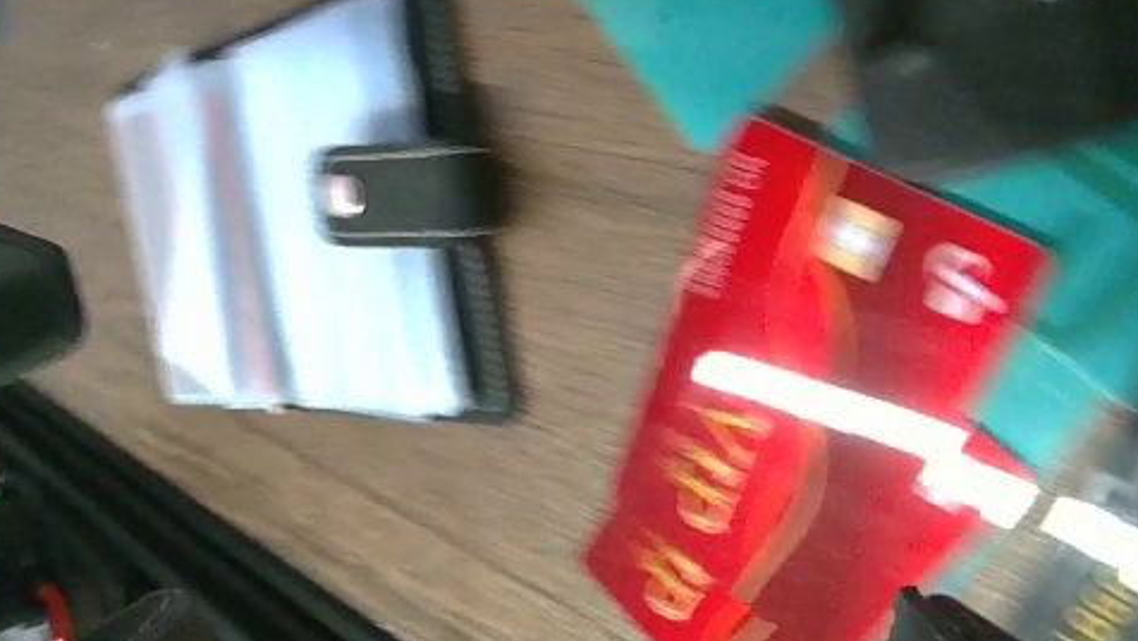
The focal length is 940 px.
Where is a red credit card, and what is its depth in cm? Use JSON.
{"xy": [804, 450], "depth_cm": 16.4}
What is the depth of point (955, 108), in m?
0.135
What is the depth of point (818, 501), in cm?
16.4
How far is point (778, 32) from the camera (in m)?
0.153
